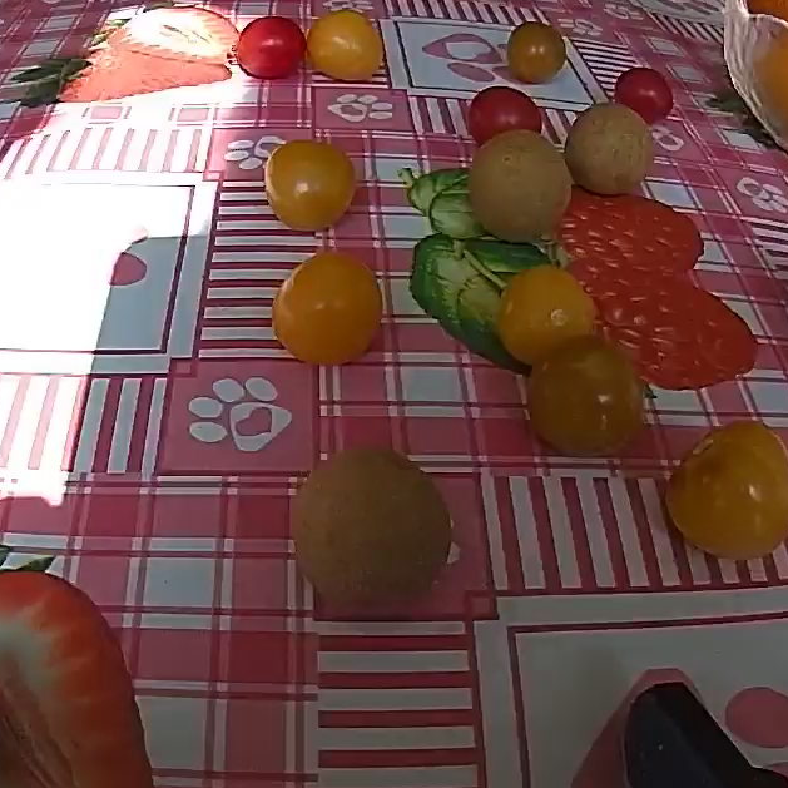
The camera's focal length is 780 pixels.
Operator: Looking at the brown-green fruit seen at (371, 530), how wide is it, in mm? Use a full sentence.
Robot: The brown-green fruit seen at (371, 530) measures 24 mm across.
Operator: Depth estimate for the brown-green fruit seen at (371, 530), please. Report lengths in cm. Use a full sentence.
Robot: From the viewpoint of this photo, the brown-green fruit seen at (371, 530) is 11.5 cm away.
